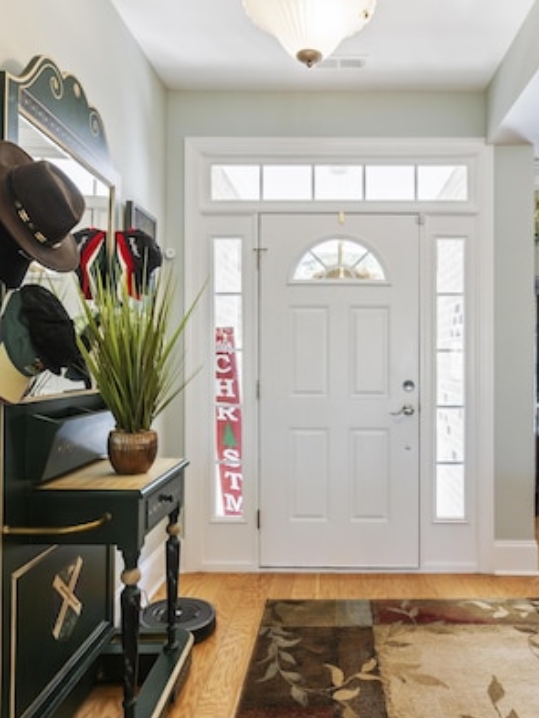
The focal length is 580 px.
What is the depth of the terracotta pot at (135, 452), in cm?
185.8
